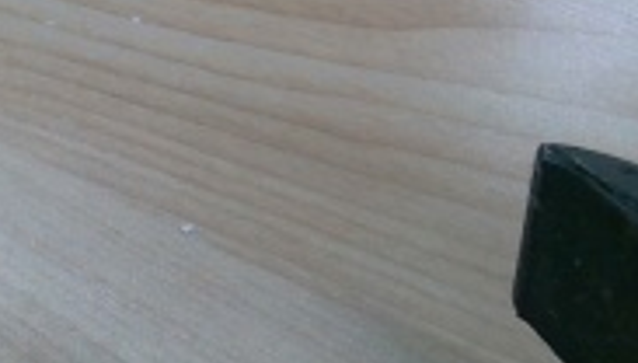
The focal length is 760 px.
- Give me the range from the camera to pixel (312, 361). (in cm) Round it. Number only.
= 12
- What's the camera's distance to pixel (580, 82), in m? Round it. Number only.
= 0.16
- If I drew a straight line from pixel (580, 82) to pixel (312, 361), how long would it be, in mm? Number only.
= 83
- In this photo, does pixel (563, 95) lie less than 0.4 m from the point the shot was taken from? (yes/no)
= Yes
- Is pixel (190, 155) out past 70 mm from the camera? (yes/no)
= Yes
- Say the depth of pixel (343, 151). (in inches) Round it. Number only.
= 6
